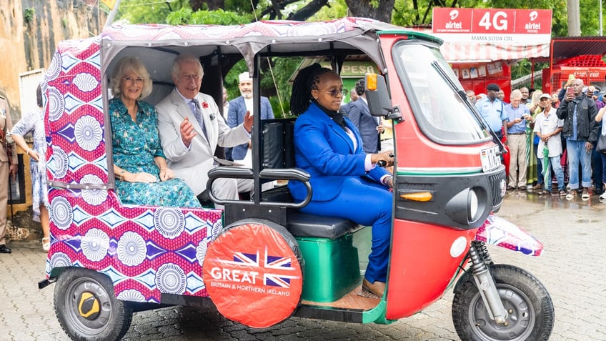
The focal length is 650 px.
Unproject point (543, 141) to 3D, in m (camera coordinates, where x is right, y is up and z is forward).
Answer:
(4.53, 0.55, 12.24)

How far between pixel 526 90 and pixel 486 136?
33.7 feet

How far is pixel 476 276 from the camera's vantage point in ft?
13.2

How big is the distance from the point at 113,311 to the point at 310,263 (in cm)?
160

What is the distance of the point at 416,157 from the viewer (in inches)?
151

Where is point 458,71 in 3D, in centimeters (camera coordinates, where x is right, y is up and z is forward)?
(391, 248, 1638)

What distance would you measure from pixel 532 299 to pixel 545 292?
10 cm

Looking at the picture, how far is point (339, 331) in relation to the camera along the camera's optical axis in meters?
5.04

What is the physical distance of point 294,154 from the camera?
492 centimetres

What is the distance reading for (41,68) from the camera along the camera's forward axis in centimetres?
1373

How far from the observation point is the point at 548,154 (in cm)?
1224

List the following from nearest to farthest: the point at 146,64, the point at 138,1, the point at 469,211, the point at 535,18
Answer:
the point at 469,211 < the point at 146,64 < the point at 535,18 < the point at 138,1

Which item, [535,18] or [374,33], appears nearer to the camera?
[374,33]

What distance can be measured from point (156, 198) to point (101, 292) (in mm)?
841

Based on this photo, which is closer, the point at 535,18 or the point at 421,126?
the point at 421,126

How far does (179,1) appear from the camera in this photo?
2219 centimetres

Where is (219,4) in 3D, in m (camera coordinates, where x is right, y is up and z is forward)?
(-2.54, 5.06, 19.83)

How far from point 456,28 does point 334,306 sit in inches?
448

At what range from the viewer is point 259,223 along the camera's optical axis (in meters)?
4.04

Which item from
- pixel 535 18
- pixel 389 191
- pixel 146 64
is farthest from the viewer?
pixel 535 18

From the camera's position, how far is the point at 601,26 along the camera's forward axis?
29.2 m

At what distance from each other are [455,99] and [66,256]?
9.69 ft
